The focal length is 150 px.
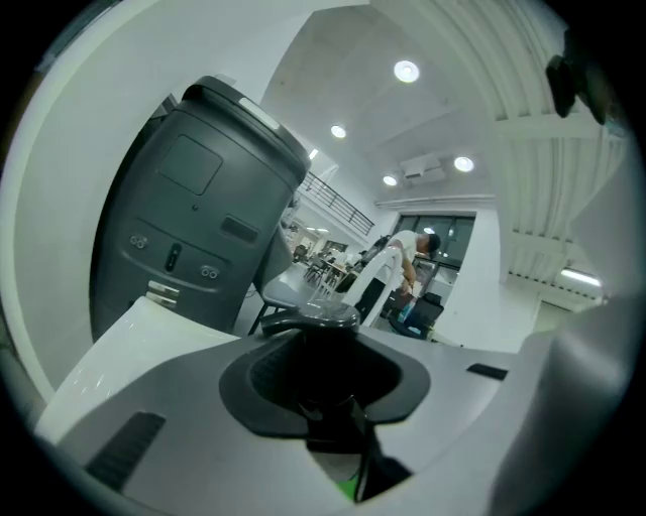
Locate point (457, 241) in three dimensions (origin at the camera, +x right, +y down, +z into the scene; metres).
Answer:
(4.422, -0.369, 3.911)

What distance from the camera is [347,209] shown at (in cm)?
631.5

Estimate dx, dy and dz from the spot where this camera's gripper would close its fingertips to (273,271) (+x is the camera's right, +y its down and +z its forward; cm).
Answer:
(-24.3, 4.0, 62.2)

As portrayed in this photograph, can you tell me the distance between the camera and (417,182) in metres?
4.628

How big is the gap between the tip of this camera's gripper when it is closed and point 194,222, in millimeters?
448

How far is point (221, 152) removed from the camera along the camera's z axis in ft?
1.087

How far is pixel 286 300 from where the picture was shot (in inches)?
34.03

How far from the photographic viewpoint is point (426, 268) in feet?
15.223

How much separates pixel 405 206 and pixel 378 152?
2.503 m

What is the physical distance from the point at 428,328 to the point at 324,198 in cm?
544.5

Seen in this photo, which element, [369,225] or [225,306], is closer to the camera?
[225,306]

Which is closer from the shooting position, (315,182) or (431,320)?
(431,320)

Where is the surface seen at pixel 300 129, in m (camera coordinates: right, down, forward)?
(-0.722, -4.448, 4.557)

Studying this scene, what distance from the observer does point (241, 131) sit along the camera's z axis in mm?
341

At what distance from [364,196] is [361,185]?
0.475 metres

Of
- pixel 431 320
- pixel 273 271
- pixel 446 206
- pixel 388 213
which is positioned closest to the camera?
pixel 273 271

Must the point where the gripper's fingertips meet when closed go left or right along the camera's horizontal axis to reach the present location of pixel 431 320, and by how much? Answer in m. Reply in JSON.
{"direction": "right", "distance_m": 1.674}

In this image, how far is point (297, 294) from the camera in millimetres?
1097

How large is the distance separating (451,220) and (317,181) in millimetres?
5177

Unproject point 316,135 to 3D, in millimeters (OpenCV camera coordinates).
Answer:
(-143, -4259, 4701)

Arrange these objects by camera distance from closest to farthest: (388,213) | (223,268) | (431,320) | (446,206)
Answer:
(223,268), (431,320), (446,206), (388,213)

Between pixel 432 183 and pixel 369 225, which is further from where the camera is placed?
pixel 369 225

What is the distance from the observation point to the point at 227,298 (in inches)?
18.73

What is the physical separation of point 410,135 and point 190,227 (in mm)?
5079

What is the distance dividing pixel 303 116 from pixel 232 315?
19.232 ft

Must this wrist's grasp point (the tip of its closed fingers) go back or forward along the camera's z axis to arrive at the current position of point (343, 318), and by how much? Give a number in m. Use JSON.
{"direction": "back", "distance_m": 0.025}

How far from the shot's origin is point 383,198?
21.240 ft
